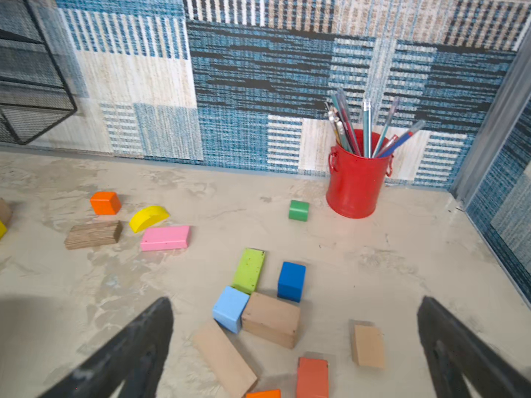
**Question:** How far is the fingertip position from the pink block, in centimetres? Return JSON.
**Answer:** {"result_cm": 32.0}

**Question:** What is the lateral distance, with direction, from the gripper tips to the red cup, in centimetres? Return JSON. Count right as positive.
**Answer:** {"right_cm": 9.3}

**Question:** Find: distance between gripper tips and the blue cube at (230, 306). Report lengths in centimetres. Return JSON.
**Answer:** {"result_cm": 20.5}

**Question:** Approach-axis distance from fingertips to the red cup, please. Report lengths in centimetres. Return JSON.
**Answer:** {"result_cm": 28.5}

